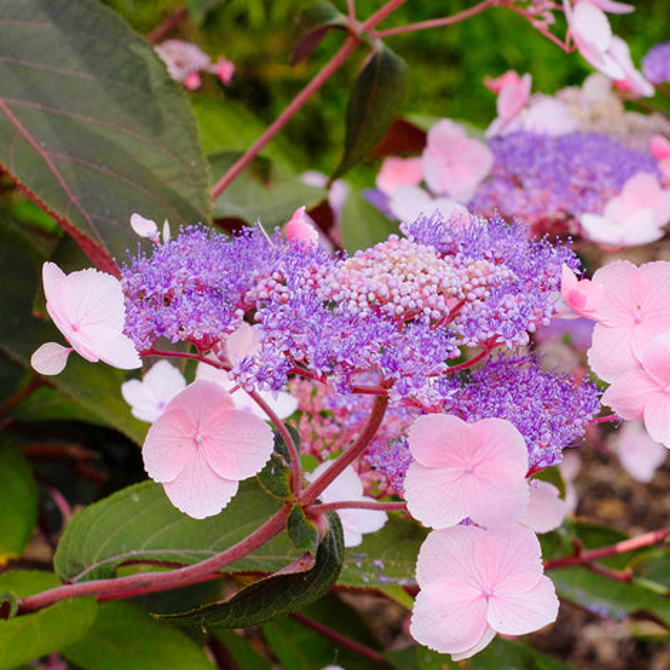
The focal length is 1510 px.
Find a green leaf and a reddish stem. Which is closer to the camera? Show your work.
Green leaf: pixel (164, 532), depth ≈ 40.4 cm
Reddish stem: pixel (161, 578), depth ≈ 36.1 cm
Depths: 36.1 < 40.4
Answer: reddish stem
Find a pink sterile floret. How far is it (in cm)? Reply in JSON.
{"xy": [479, 589], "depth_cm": 32.2}
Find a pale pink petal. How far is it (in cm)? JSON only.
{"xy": [523, 609], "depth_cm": 32.0}
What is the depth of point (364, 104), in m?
0.495
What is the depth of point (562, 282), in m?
0.328
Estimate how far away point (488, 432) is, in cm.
31.5
